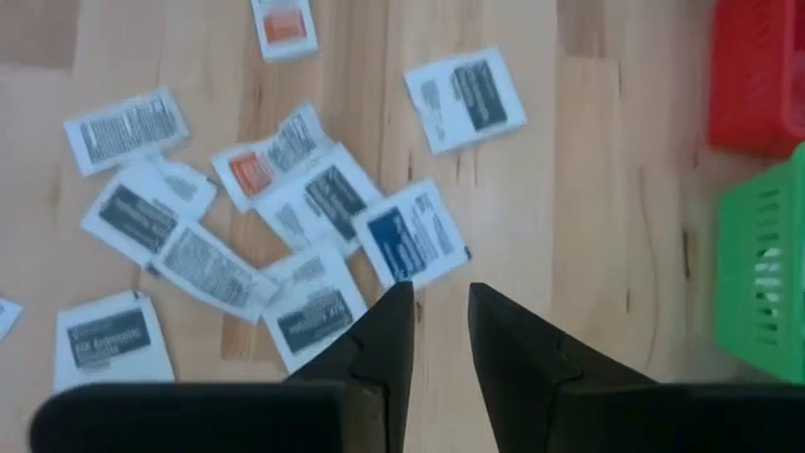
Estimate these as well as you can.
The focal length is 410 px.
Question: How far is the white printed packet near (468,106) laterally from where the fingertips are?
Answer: Right 0.025 m

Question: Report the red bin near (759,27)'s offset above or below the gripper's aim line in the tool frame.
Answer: Up 0.078 m

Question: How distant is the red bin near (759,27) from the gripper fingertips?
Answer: 0.223 m

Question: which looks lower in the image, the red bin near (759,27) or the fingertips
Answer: The fingertips

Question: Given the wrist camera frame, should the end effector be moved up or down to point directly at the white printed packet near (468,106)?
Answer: Up

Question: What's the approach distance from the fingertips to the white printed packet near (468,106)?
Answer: 0.142 m

